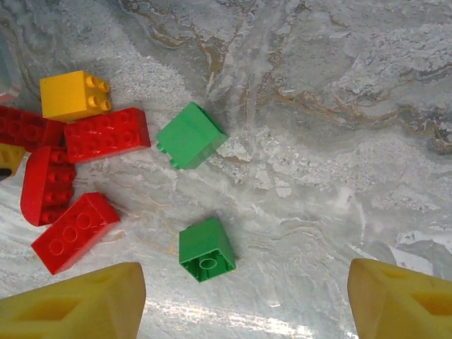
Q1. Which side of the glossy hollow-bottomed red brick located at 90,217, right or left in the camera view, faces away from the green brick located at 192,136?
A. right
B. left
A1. B.

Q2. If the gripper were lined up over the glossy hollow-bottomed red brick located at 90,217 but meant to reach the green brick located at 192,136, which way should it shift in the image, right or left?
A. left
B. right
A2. B.

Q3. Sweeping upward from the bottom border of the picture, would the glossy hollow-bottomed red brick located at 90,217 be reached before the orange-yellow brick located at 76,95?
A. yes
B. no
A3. A.

